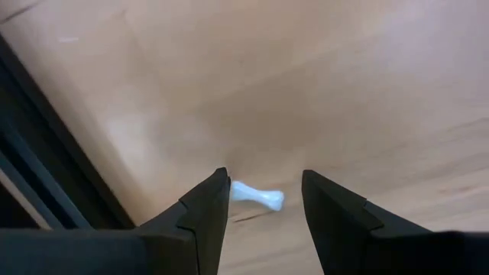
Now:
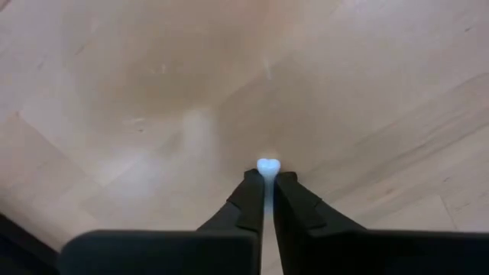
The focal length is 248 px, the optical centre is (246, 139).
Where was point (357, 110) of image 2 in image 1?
[445, 96]
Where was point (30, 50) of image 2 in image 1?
out of view
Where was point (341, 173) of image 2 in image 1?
[410, 152]
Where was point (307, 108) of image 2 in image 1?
[403, 84]
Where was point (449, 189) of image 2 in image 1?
out of view
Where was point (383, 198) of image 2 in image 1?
[439, 187]
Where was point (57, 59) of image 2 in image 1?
out of view
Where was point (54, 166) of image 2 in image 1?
[159, 83]
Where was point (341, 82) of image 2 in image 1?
[439, 67]
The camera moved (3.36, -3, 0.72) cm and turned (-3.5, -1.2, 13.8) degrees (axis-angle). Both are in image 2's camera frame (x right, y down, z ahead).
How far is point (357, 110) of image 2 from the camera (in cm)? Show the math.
Match in image 1: (445, 96)
Lens distortion: small
Without the rotation = (445, 96) rotated by (3.5, 1.2, -13.8) degrees = (439, 31)
Shift in x = 439 - 357 = 82 px
Pixels from centre = 439 - 246 = 193 px
Depth = (focal length * move right - pixels from centre * move ahead) / shift = (248 * 3.36 - 193 * 0.72) / 82 = (833.28 - 138.96) / 82 = 694.32 / 82 = 8.5 cm
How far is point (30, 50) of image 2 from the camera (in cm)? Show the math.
Match in image 1: out of view, so can't triangulate
Depth: about 7.4 cm
